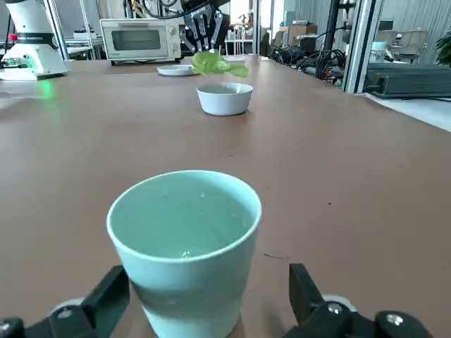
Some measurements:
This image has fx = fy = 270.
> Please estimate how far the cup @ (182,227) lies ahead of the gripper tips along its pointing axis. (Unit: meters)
0.022 meters
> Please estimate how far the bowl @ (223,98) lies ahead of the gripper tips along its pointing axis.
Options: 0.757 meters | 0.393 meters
0.393 meters
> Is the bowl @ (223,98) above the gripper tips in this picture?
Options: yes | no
yes
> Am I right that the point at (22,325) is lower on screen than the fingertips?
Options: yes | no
yes
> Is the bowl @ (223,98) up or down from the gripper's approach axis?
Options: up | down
up
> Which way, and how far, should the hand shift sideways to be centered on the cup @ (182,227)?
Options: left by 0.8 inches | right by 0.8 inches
left by 0.8 inches
